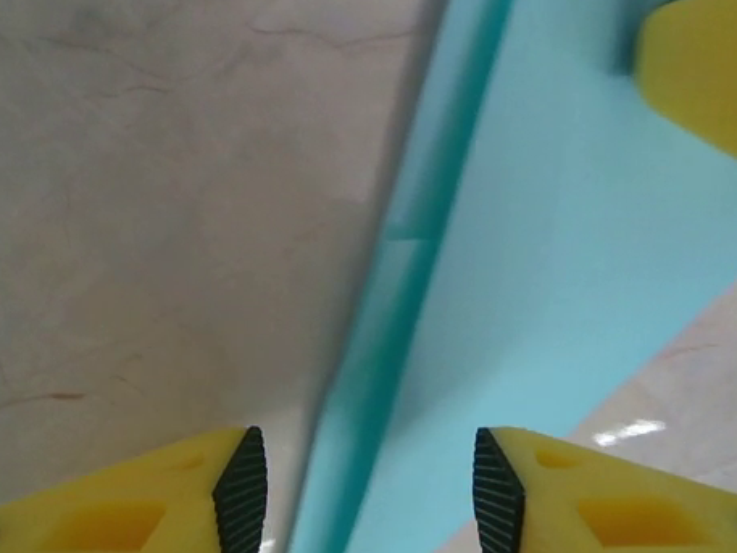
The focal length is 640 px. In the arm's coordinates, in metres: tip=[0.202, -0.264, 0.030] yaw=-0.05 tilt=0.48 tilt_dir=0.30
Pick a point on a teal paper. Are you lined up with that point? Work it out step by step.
Teal paper: pixel (563, 229)
Spot straight below the gripper: (330, 409)
Offset right in the picture: about 0.046 m
Offset up in the picture: about 0.025 m
Picture right, in the arm's axes = (cos(yaw), sin(yaw)) = (cos(-0.05), sin(-0.05)) = (0.999, -0.050)
Picture up, in the arm's axes = (-sin(yaw), cos(yaw)) = (0.050, 0.999)
Move = offset right * picture right + offset up * picture up = 0.046 * (0.999, -0.050) + 0.025 * (0.050, 0.999) = (0.047, 0.023) m
Target = tip + move = (0.202, -0.264) + (0.047, 0.023) = (0.249, -0.241) m
Distance to move = sqrt(0.047^2 + 0.023^2) = 0.052 m
Lined up (within 0.02 m)? 0.052 >= 0.02, so no
